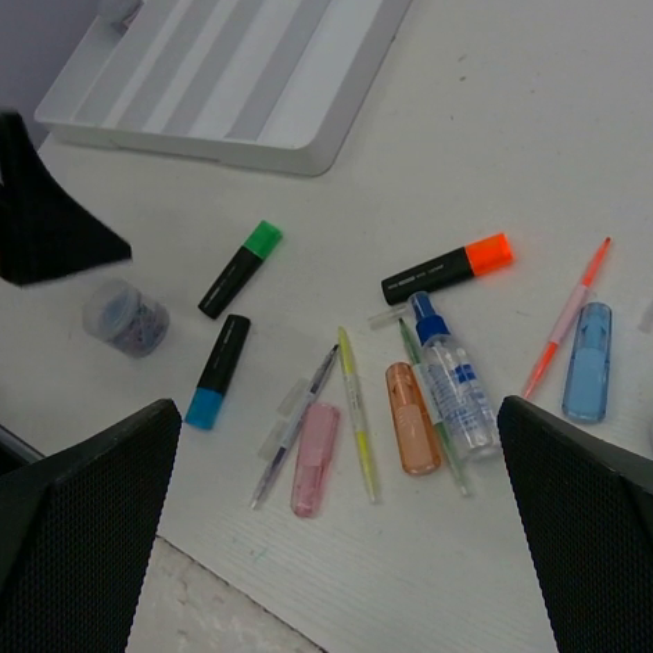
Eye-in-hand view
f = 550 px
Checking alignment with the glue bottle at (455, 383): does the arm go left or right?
Right.
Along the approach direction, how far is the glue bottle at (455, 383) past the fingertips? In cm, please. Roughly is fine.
13 cm.
